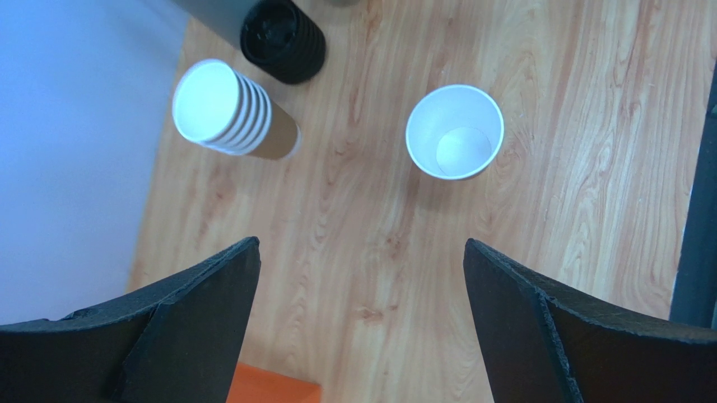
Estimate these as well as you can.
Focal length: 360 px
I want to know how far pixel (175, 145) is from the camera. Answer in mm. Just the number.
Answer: 583
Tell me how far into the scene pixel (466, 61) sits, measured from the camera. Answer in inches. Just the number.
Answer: 16.9
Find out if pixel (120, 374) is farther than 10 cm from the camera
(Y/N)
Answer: N
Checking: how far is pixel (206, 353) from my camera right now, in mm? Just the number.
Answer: 99
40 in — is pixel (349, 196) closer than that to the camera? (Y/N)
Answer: Y
